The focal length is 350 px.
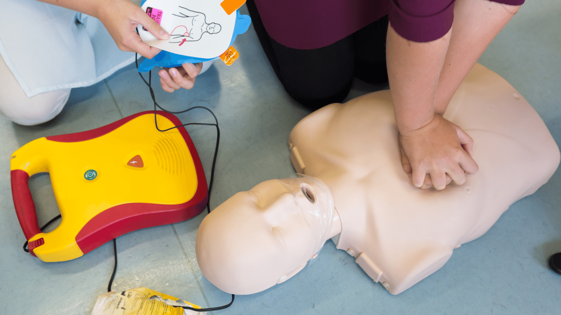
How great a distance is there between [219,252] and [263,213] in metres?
0.11

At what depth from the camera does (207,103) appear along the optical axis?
118cm

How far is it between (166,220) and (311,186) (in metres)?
0.43

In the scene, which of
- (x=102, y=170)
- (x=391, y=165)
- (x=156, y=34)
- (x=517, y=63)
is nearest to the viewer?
(x=156, y=34)

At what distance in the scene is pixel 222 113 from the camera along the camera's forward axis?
1.17 metres

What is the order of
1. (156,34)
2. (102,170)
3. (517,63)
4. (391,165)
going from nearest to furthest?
1. (156,34)
2. (391,165)
3. (102,170)
4. (517,63)

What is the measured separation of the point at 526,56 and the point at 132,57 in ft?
4.44

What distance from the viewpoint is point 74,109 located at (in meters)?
1.18

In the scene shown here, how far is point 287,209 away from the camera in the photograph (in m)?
0.71

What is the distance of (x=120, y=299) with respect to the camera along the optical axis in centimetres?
84

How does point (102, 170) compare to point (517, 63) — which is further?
point (517, 63)

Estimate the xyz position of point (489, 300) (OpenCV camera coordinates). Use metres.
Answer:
(0.53, 0.36, 0.88)

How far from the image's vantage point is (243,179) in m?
1.06

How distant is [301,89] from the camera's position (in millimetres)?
1070

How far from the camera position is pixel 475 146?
0.83 m

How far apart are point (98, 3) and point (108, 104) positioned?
521 millimetres

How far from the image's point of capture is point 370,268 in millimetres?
836

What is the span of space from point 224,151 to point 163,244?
329 millimetres

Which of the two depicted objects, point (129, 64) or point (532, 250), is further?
point (129, 64)

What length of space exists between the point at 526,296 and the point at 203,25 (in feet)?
3.30

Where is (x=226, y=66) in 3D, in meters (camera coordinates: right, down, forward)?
(-0.19, -0.32, 1.24)

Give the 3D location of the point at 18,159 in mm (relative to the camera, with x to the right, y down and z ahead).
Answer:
(-726, 7, 967)

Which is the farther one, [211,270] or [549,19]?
[549,19]
